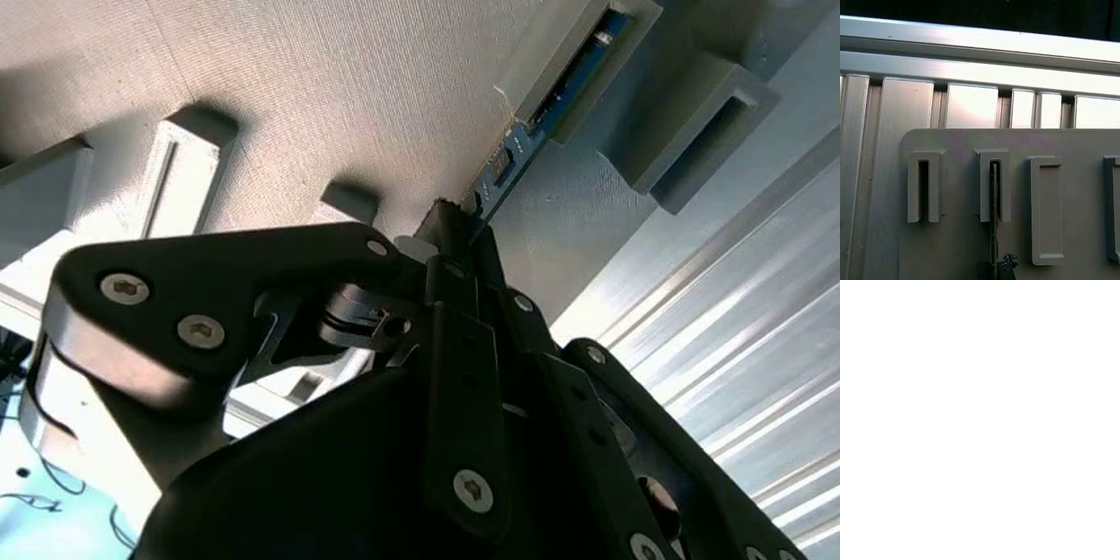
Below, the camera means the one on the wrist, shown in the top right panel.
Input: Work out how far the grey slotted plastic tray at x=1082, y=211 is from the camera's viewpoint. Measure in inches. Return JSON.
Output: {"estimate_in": 6.8}
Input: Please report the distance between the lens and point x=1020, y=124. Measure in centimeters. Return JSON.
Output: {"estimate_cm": 18.0}
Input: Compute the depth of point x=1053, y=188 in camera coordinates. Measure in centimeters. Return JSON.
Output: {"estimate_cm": 16.4}
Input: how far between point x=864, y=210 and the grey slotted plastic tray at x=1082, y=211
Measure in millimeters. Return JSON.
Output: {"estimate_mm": 128}
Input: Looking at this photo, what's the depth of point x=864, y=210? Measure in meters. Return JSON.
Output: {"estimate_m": 0.170}
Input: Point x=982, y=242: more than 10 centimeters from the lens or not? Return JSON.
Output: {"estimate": true}
